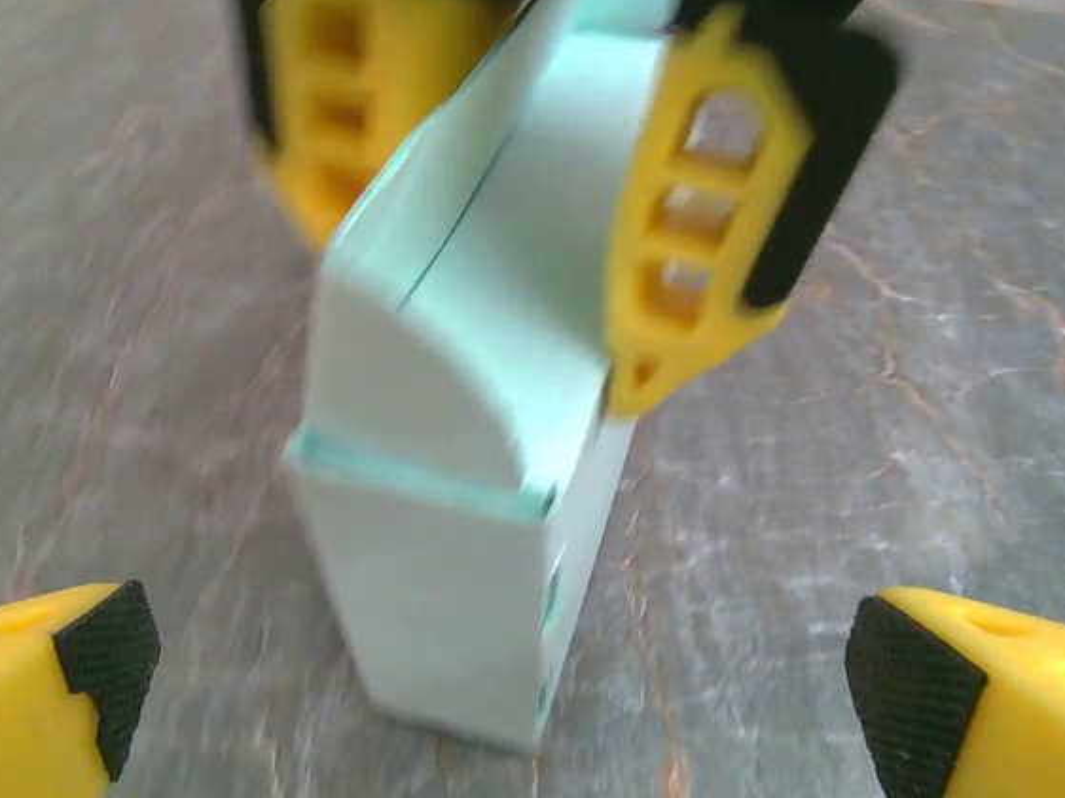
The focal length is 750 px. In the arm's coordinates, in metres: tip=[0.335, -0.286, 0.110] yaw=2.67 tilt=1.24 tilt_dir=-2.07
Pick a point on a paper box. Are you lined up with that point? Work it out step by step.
Paper box: at (465, 533)
Where the gripper would land if lowered vertically: below the image
Offset right in the image: about -0.005 m
Offset up in the image: about 0.014 m
Image right, in the arm's axes = (cos(yaw), sin(yaw)) = (cos(2.67), sin(2.67)) = (-0.891, 0.454)
Image up, in the arm's axes = (-sin(yaw), cos(yaw)) = (-0.454, -0.891)
Move = offset right * image right + offset up * image up = -0.005 * (-0.891, 0.454) + 0.014 * (-0.454, -0.891) = (-0.002, -0.015) m
Target = tip + move = (0.335, -0.286) + (-0.002, -0.015) = (0.333, -0.301) m
Distance to move = sqrt((-0.002)^2 + (-0.015)^2) = 0.015 m
Lined up (within 0.02 m)? 0.015 < 0.02, so yes
